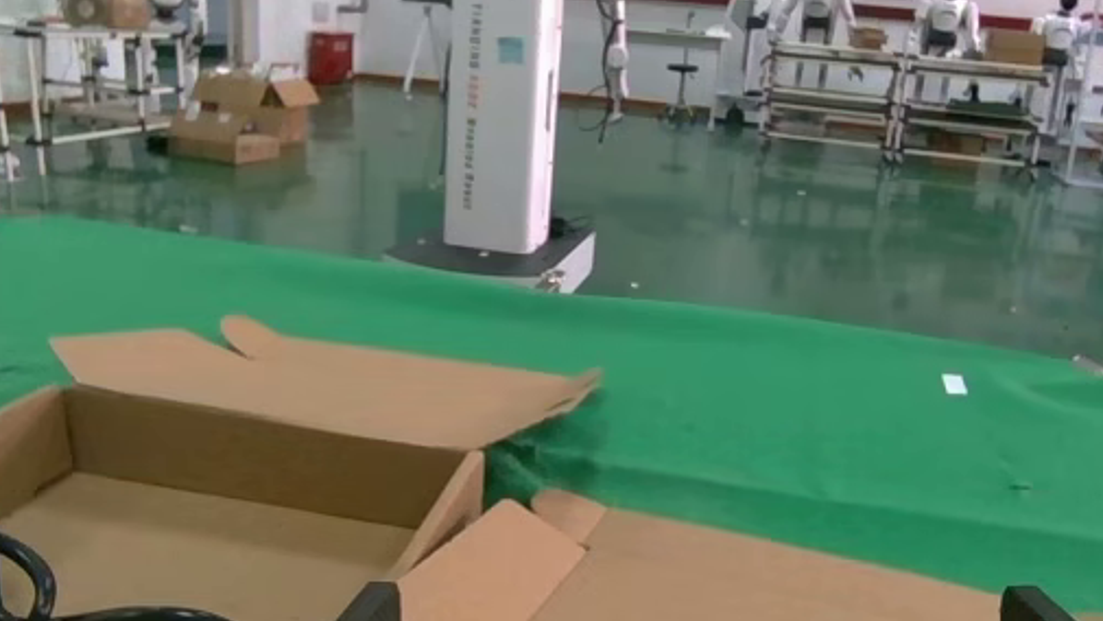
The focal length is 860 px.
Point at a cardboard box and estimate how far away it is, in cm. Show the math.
Position in the image: (1007, 47)
Opposite edges: (986, 45), (1042, 49)
Size in the image = √((1042 − 986)² + (49 − 45)²) = 56 px
Actual size ≈ 34.9 cm
Distance = focal length × actual size / size in the image = 860 × 34.9 / 56 = 536.0 cm
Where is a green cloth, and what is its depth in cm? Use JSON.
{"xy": [789, 429], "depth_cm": 60.9}
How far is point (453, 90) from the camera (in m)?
2.56
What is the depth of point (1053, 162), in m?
5.66
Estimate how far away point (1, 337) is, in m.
0.65
